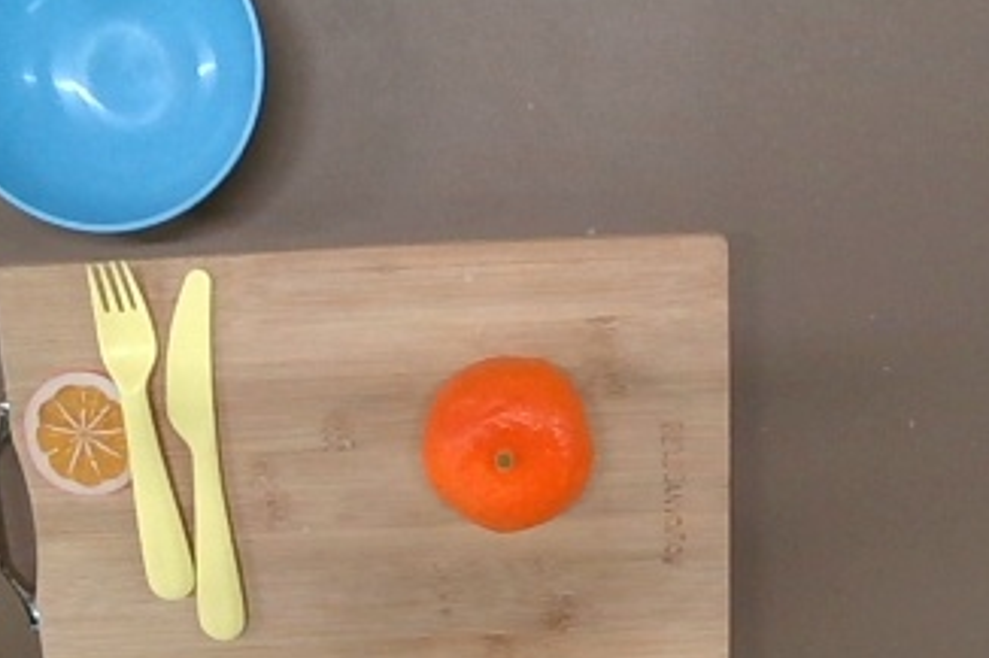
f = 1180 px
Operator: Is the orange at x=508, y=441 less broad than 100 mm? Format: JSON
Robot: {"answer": true}
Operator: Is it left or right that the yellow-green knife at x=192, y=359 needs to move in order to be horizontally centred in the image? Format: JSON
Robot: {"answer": "right"}
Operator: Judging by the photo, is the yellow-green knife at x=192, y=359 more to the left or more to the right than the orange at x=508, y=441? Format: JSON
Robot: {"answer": "left"}
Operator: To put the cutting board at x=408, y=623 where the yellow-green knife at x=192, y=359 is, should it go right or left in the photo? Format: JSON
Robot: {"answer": "left"}
